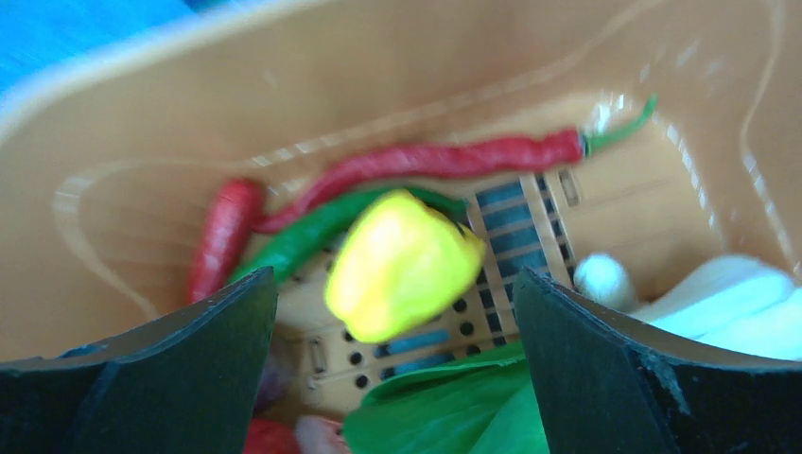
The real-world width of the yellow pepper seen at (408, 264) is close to 8 cm.
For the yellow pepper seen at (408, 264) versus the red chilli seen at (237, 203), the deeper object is the red chilli.
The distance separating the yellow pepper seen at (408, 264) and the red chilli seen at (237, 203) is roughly 12 cm.
